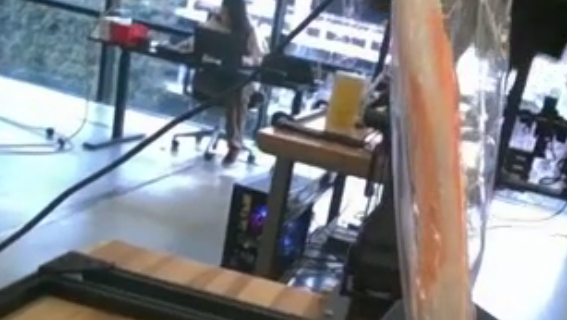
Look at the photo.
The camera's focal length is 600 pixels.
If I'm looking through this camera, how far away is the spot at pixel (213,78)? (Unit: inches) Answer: I'd say 158.0 in.
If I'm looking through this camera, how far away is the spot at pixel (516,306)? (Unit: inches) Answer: I'd say 110.9 in.
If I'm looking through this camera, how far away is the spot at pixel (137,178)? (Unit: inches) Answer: I'd say 153.6 in.
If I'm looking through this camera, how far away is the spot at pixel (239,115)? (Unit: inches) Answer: I'd say 166.9 in.
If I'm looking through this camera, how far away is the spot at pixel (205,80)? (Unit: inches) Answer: I'd say 159.1 in.
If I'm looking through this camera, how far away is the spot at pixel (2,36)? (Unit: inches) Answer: I'd say 203.8 in.
